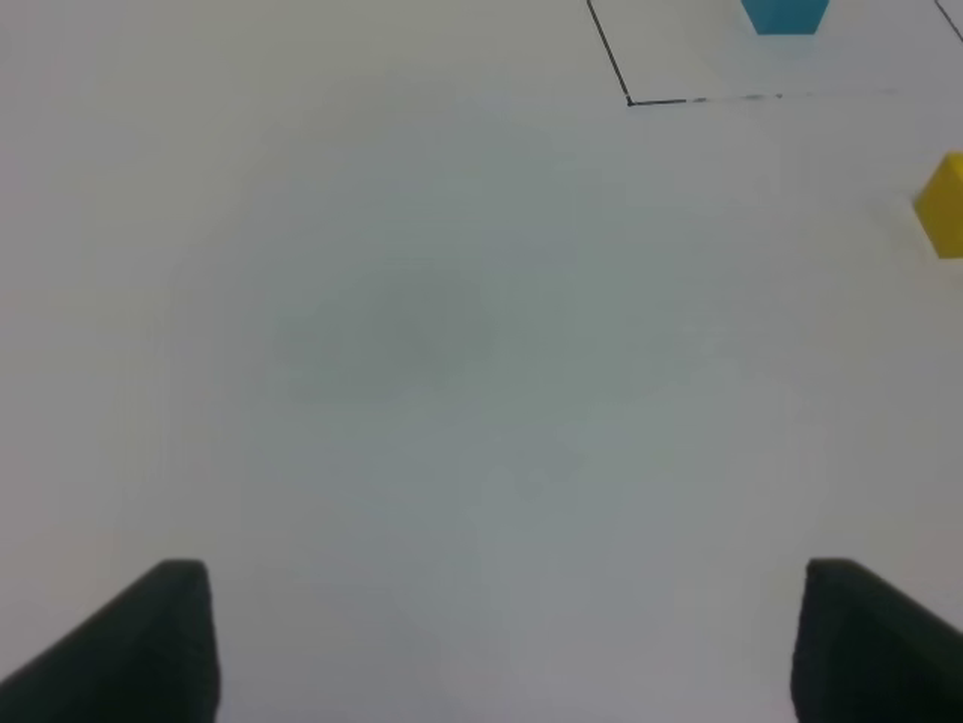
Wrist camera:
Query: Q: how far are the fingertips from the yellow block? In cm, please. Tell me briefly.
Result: approx 42.6 cm
